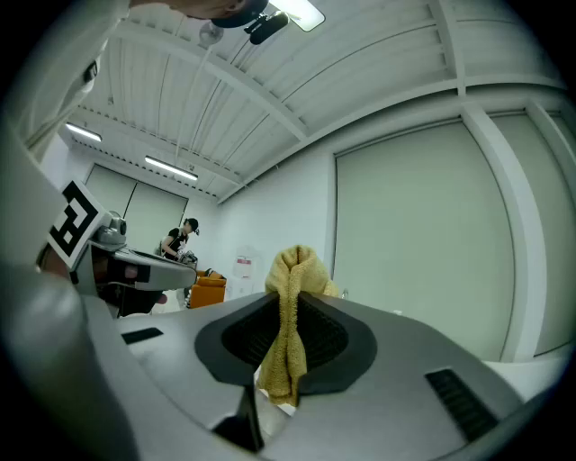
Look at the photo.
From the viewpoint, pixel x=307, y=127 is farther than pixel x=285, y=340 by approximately 1.50 meters.
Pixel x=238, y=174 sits 2.91 meters from the camera.
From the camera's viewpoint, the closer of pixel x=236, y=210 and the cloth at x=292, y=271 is the cloth at x=292, y=271.
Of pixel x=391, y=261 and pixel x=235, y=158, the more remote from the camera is pixel x=235, y=158.
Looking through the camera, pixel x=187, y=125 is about 1.63 meters away.
